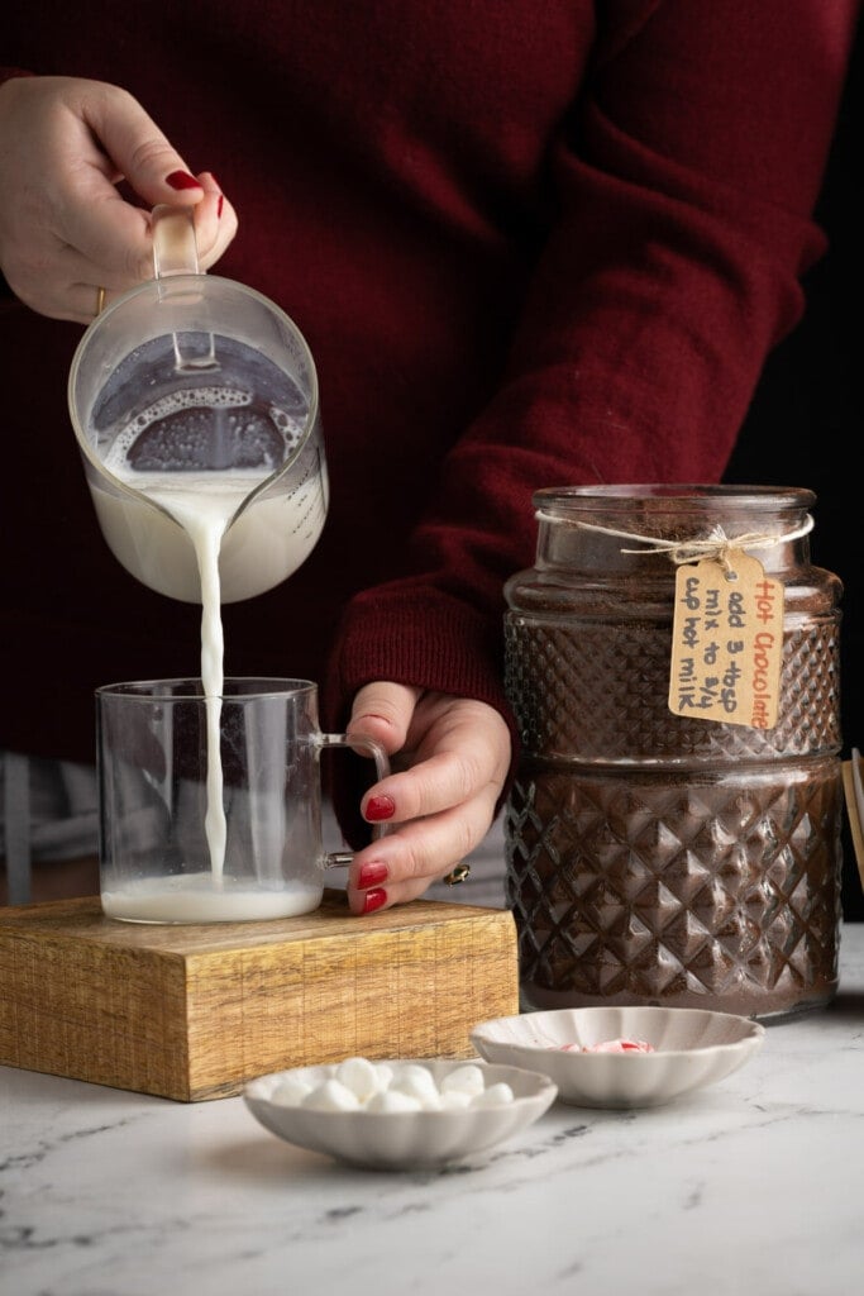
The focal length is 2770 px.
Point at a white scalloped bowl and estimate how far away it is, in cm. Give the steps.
Position in the image: (401, 1128)
Edges: (262, 1123), (552, 1101)
Span in pixels = sqrt((552 - 262)**2 + (1123 - 1101)**2) = 291 px
Actual span ~ 9.7 cm
Depth = focal length * actual span / span in pixels = 2770 * 9.7 / 291 = 92.3 cm
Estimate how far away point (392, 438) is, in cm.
144.4
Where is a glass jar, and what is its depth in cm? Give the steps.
Position in the image: (664, 785)
Edges: (645, 489), (688, 1006)
Span in pixels = sqrt((688 - 645)**2 + (1006 - 489)**2) = 519 px
Actual span ~ 21.2 cm
Depth = focal length * actual span / span in pixels = 2770 * 21.2 / 519 = 113.1 cm
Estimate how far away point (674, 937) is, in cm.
112.0
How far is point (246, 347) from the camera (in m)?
1.18
